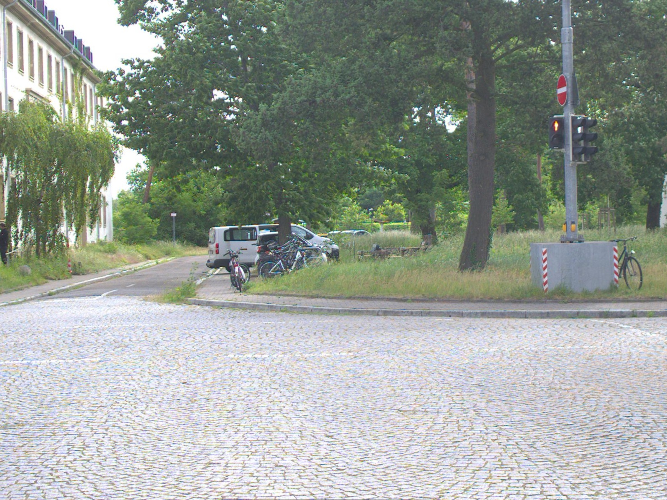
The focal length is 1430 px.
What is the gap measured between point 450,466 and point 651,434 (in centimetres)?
204

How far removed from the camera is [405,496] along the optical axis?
807 cm

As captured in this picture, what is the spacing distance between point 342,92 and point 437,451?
21005 mm

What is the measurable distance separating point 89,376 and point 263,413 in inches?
159

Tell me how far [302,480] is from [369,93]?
21.5 meters

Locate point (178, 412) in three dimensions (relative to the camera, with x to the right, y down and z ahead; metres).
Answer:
(-1.29, 1.34, 11.86)

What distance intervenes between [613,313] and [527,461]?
15365mm

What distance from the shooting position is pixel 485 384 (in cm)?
1381

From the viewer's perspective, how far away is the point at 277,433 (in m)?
10.7

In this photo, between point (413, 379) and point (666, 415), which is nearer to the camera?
point (666, 415)

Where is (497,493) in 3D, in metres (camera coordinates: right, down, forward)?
(0.94, 1.38, 8.17)

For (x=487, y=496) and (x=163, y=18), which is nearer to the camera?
(x=487, y=496)

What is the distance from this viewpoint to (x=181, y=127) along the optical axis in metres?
50.0

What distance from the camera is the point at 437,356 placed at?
16.7m

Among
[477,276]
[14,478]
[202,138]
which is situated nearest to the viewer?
[14,478]

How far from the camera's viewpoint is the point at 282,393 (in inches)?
522

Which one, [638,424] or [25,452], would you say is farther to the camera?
[638,424]

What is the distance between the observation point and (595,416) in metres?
11.4

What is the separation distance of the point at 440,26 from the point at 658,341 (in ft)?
53.2

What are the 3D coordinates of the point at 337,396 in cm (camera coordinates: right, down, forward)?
(4, 132, 1305)

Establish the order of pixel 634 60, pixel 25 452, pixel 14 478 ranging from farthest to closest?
pixel 634 60 → pixel 25 452 → pixel 14 478

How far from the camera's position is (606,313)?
24.2 m

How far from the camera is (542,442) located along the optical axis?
10.1 m
